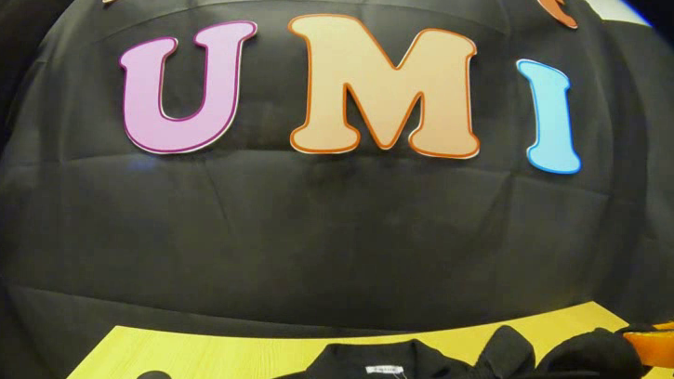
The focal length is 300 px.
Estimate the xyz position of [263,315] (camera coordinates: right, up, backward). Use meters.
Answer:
(-0.125, -0.245, -0.454)

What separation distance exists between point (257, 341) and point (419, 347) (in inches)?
9.17

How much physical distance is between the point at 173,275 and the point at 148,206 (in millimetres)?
146

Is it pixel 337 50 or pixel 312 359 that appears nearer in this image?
pixel 312 359

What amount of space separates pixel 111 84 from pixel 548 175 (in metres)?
0.883

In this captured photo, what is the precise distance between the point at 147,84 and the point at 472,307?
79.9 centimetres

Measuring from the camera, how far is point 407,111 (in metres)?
0.470

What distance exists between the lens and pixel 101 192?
41.8cm

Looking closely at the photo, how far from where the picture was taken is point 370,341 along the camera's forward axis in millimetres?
413

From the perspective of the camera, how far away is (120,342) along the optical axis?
0.933 feet

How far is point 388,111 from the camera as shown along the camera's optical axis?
46.5 centimetres

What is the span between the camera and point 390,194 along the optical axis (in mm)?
478

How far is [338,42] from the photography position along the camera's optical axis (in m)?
0.453

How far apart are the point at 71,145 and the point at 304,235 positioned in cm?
52.4

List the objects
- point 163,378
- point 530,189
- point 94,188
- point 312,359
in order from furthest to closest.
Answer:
point 530,189 → point 94,188 → point 312,359 → point 163,378

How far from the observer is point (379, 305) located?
1.591 ft

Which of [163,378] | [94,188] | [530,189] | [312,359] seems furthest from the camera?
[530,189]

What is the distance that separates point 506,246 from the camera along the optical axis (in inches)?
19.41

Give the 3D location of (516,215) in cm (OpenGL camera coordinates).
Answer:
(34.5, -3.9, -49.0)

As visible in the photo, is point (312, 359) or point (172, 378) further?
point (312, 359)

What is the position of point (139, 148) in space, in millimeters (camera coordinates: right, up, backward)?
(-343, 102, -438)

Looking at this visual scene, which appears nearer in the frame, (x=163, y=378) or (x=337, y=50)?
(x=163, y=378)

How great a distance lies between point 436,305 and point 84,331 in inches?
29.45
